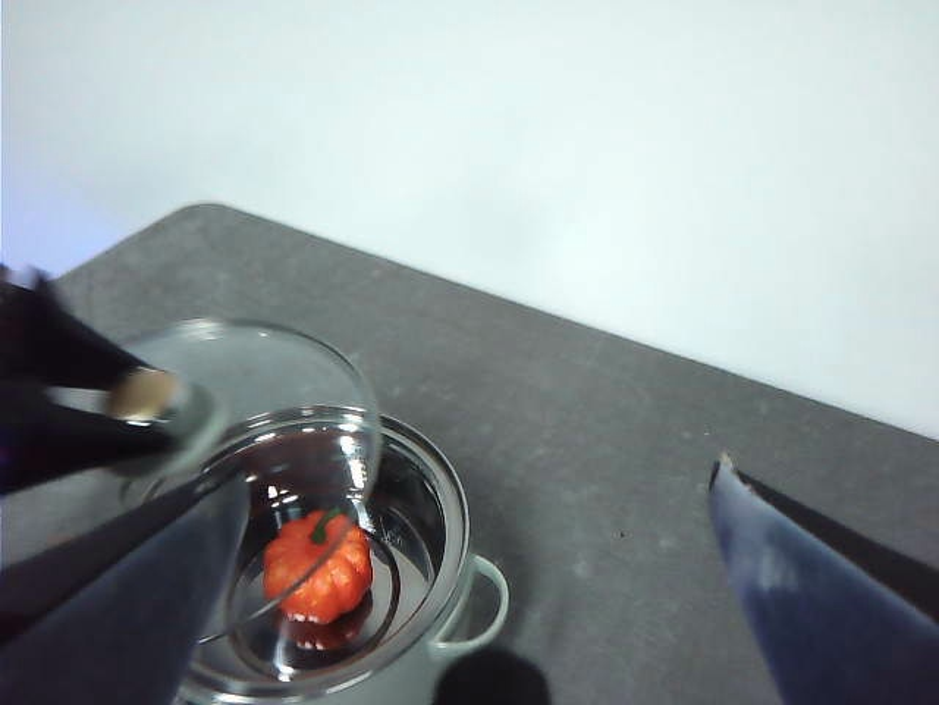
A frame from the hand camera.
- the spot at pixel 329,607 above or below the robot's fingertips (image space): below
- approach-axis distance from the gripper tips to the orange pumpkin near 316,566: 10.0 in
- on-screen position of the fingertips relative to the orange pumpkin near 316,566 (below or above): above
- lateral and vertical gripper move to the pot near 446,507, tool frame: left 1.0 in / down 8.4 in
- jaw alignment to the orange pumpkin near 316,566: left 4.4 in / down 9.0 in
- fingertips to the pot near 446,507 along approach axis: 11.8 in
